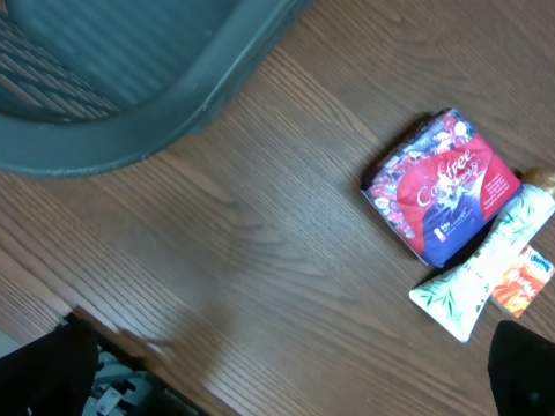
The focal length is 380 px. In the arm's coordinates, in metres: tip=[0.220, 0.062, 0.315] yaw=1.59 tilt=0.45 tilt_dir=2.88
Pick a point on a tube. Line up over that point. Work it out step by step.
Tube: at (451, 296)
Spot straight below the gripper: (247, 230)
Gap right in the picture ≈ 0.217 m
Gap up in the picture ≈ -0.067 m
Picture right, in the arm's axes = (cos(yaw), sin(yaw)) = (cos(1.59), sin(1.59)) = (-0.019, 1.000)
Picture up, in the arm's axes = (-sin(yaw), cos(yaw)) = (-1.000, -0.019)
Move = gap right * picture right + gap up * picture up = 0.217 * (-0.019, 1.000) + (-0.067) * (-1.000, -0.019) = (0.063, 0.218) m
Target = tip + move = (0.220, 0.062) + (0.063, 0.218) = (0.283, 0.280) m
Distance to move = sqrt(0.063^2 + 0.218^2) = 0.227 m
Lined up before moving (within 0.02 m)? 0.227 >= 0.02, so no
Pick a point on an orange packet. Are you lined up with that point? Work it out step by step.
Orange packet: at (531, 272)
Spot straight below the gripper: (247, 230)
Gap right in the picture ≈ 0.320 m
Gap up in the picture ≈ -0.044 m
Picture right, in the arm's axes = (cos(yaw), sin(yaw)) = (cos(1.59), sin(1.59)) = (-0.019, 1.000)
Picture up, in the arm's axes = (-sin(yaw), cos(yaw)) = (-1.000, -0.019)
Move = gap right * picture right + gap up * picture up = 0.320 * (-0.019, 1.000) + (-0.044) * (-1.000, -0.019) = (0.038, 0.321) m
Target = tip + move = (0.220, 0.062) + (0.038, 0.321) = (0.258, 0.383) m
Distance to move = sqrt(0.038^2 + 0.321^2) = 0.323 m
Lined up (within 0.02 m)? 0.323 >= 0.02, so no
